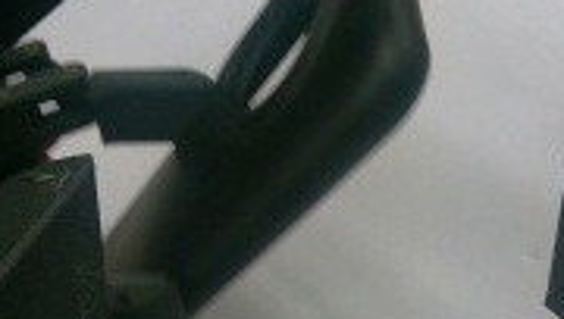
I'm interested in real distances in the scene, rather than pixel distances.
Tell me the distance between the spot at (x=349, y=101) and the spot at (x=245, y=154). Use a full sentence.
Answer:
The Euclidean distance from the spot at (x=349, y=101) to the spot at (x=245, y=154) measures 33 mm.
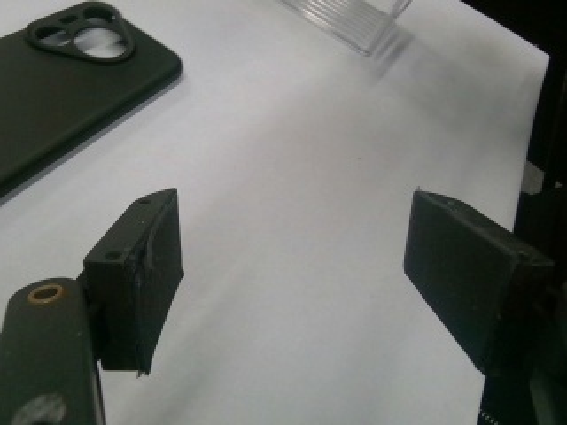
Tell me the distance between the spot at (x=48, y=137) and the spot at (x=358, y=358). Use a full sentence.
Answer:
The Euclidean distance from the spot at (x=48, y=137) to the spot at (x=358, y=358) measures 180 mm.
